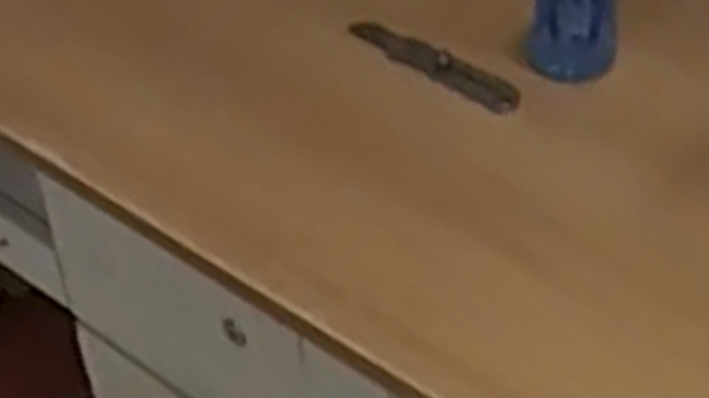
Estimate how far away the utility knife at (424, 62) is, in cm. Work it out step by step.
Opposite edges: (351, 23), (517, 106)
Physical size across the view ≈ 13.8 cm
Size in pixels = √((517 − 351)² + (106 − 23)²) = 186 px
Focal length ≈ 1390 px
Distance = focal length × physical size / size in pixels = 1390 × 13.8 / 186 = 103.1 cm
